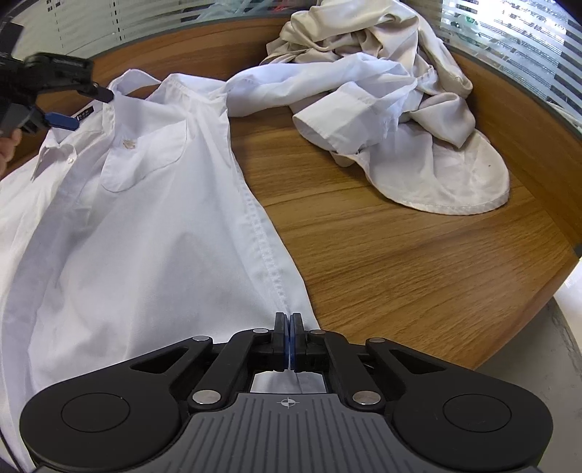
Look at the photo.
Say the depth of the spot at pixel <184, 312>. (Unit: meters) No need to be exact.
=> Approximately 0.15m.
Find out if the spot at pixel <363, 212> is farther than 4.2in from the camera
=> Yes.
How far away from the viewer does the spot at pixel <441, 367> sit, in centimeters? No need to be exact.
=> Approximately 6cm.
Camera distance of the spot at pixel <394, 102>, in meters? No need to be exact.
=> Approximately 0.25m.
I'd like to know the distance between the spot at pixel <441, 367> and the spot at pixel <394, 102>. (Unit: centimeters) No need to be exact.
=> Approximately 28cm.
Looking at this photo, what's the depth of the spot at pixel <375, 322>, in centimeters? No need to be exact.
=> Approximately 18cm.
